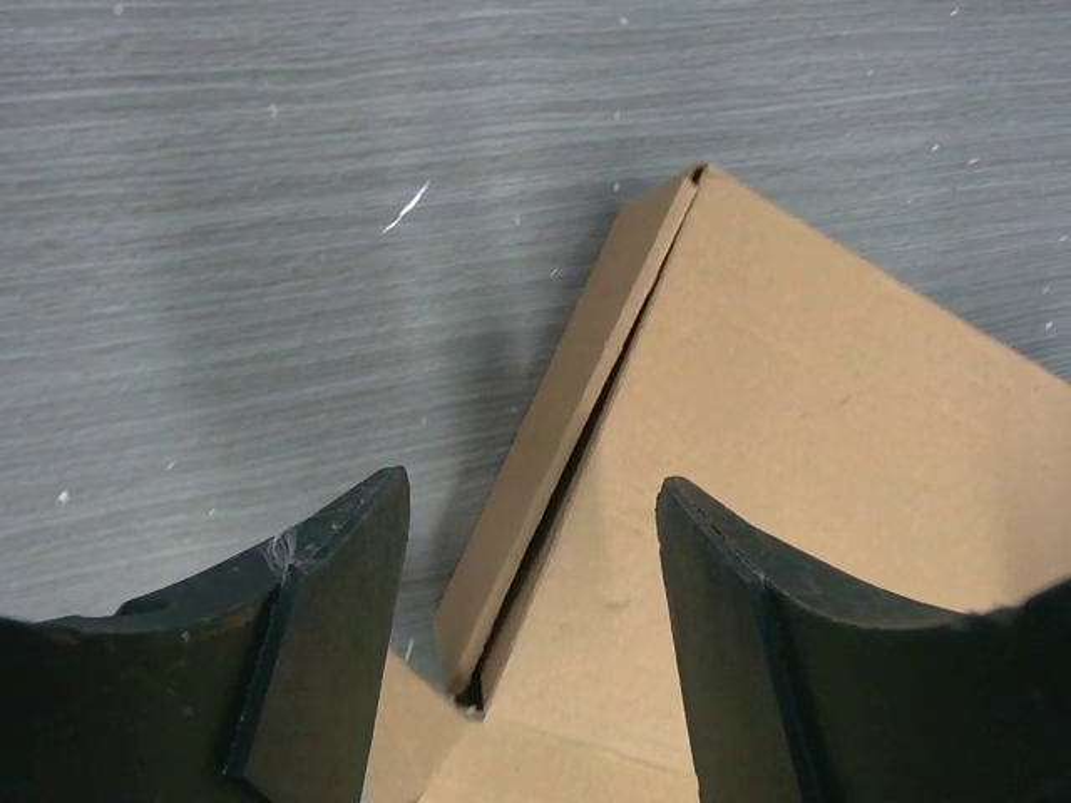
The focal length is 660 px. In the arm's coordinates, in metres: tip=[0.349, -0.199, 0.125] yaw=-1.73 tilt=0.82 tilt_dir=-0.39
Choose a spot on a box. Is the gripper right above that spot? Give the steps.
Box: pixel (738, 355)
Where the gripper would land: (461, 421)
Offset right in the picture ≈ 0.080 m
Offset up in the picture ≈ 0.028 m
Picture right, in the arm's axes = (cos(yaw), sin(yaw)) = (cos(-1.73), sin(-1.73)) = (-0.159, -0.987)
Picture up, in the arm's axes = (-sin(yaw), cos(yaw)) = (0.987, -0.159)
Move = offset right × picture right + offset up × picture up = 0.080 × (-0.159, -0.987) + 0.028 × (0.987, -0.159) = (0.015, -0.083) m
Target = tip + move = (0.349, -0.199) + (0.015, -0.083) = (0.364, -0.282) m
Length of the move = √(0.015² + (-0.083)²) = 0.084 m
Lined up (within 0.02 m)? 0.084 ≥ 0.02, so no
